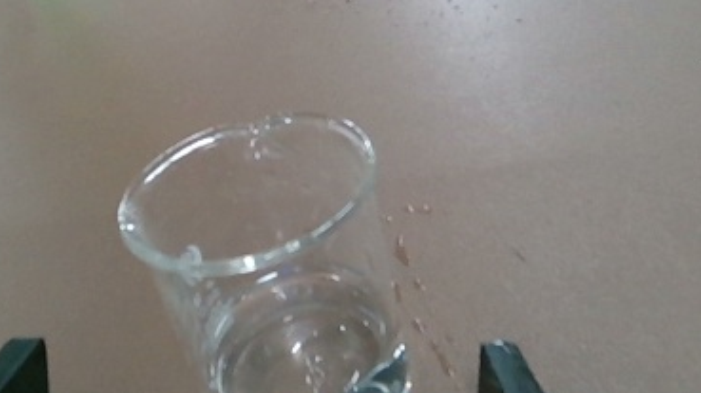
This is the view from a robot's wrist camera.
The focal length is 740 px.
### Can you tell me the distance from the gripper's fingers to the cup at (251, 221)? I need it in cm. Digits only.
3.3

